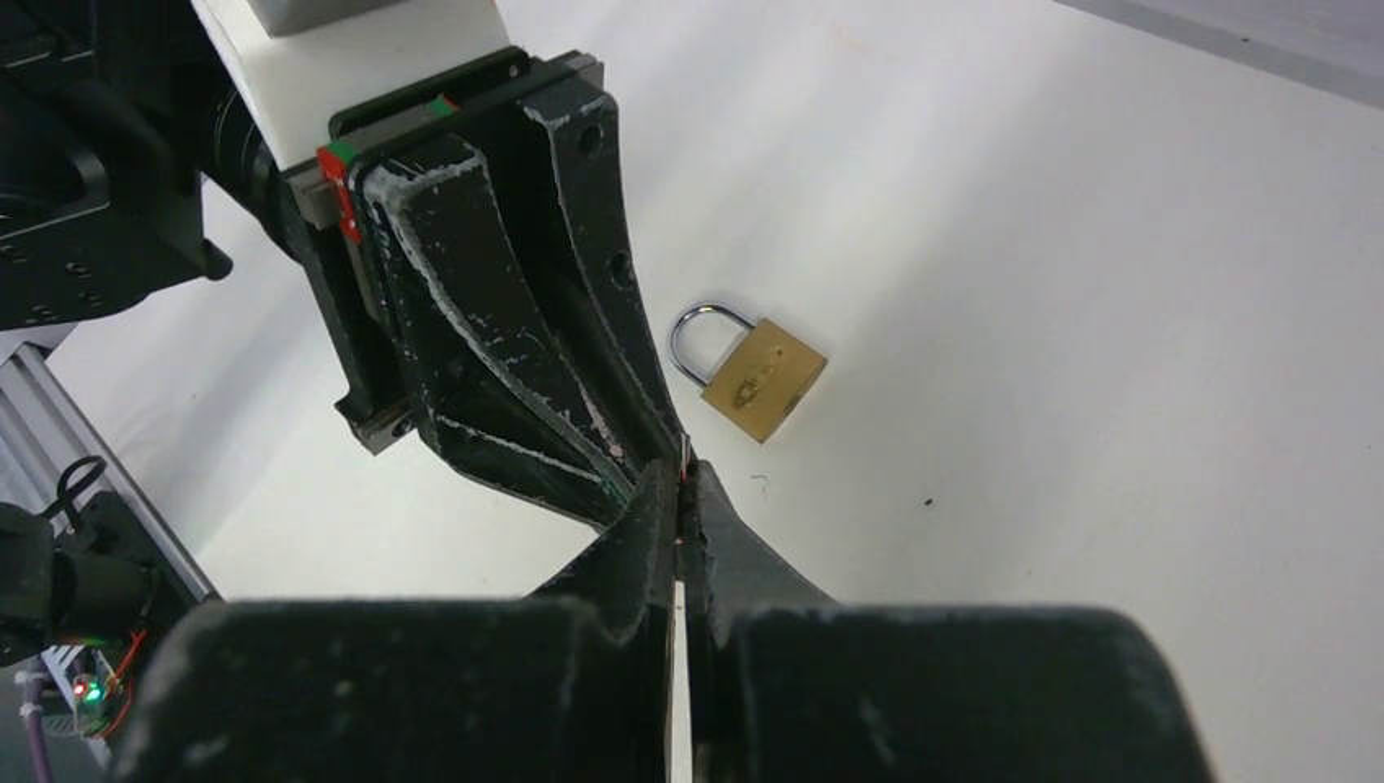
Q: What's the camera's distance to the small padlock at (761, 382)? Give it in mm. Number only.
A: 445
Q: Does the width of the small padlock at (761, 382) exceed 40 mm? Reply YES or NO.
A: YES
